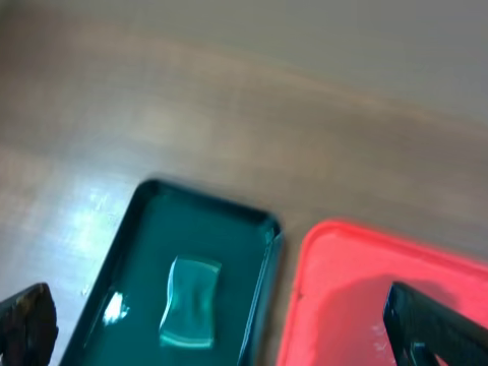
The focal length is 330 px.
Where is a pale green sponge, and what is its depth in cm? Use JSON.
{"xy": [191, 301], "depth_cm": 38.4}
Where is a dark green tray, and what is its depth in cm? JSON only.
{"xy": [140, 244], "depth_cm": 41.3}
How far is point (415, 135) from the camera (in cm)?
50.5
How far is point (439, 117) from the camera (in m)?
0.521
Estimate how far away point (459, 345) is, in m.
0.066
